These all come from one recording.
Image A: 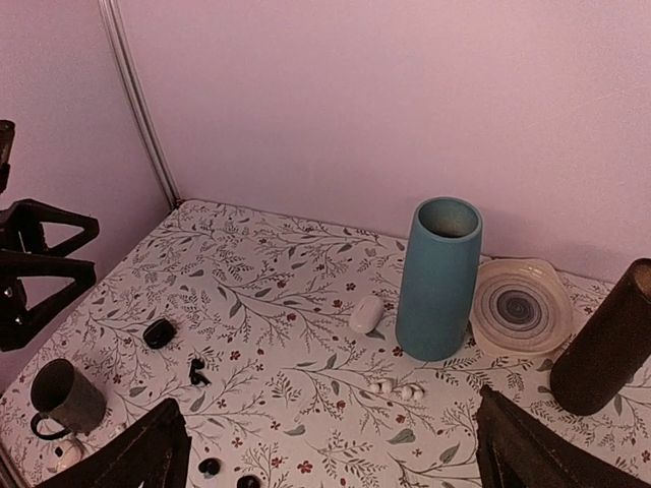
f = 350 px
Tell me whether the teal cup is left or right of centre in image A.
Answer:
right
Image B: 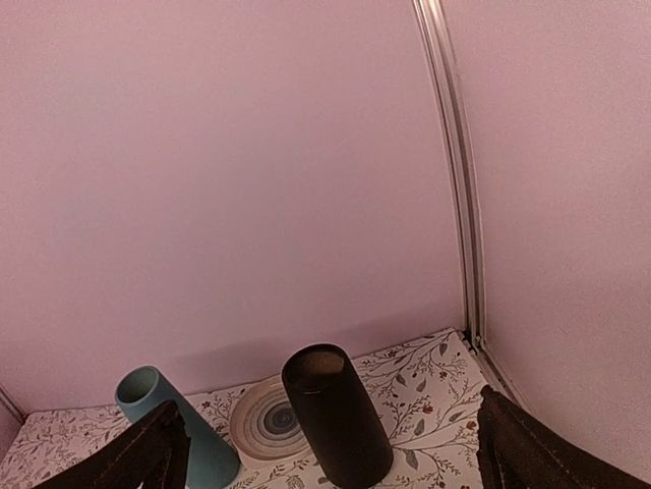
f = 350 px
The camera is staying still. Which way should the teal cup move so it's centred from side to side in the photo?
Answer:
right
